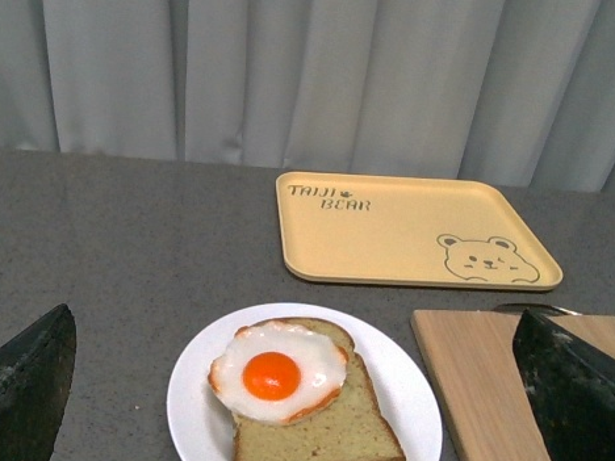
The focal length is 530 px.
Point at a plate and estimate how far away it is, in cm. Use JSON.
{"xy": [197, 418], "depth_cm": 37.0}
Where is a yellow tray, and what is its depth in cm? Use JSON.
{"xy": [352, 227], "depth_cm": 63.7}
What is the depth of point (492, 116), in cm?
72.9
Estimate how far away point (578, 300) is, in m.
0.551
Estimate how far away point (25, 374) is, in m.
0.078
